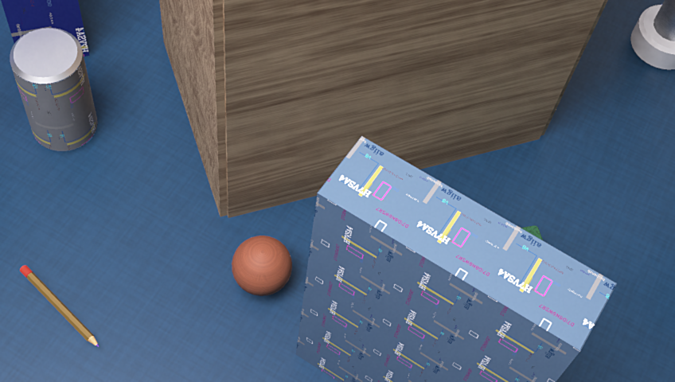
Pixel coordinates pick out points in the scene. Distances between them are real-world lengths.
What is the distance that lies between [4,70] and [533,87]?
555 millimetres

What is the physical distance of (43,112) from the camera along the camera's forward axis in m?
0.94

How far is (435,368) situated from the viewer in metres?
0.76

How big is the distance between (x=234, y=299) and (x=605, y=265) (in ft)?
1.22

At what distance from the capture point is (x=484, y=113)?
97.1cm

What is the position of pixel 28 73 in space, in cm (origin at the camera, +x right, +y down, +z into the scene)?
(-28.3, -10.8, 89.8)

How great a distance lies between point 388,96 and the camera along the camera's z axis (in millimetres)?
886

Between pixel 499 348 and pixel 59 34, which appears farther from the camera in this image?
pixel 59 34

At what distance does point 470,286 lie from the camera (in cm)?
63.3

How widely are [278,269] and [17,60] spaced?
0.31 meters

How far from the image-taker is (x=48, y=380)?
0.88 meters

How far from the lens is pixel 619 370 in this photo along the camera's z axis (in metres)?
0.93

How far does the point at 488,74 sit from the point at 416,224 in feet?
1.00

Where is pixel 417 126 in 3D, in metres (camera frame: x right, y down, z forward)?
(0.077, -0.062, 0.950)

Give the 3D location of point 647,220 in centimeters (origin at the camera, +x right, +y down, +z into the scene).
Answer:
(32.2, 3.1, 101.9)

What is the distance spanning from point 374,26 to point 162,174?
315mm

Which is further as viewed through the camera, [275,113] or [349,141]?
[349,141]

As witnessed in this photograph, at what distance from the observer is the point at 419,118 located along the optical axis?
937 millimetres

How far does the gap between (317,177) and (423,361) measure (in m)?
0.27

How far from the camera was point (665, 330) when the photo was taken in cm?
95.6

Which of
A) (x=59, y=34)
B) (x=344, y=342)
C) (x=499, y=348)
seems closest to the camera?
(x=499, y=348)

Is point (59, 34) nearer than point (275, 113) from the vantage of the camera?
No

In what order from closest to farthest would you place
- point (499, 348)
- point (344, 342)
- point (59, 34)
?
point (499, 348) < point (344, 342) < point (59, 34)
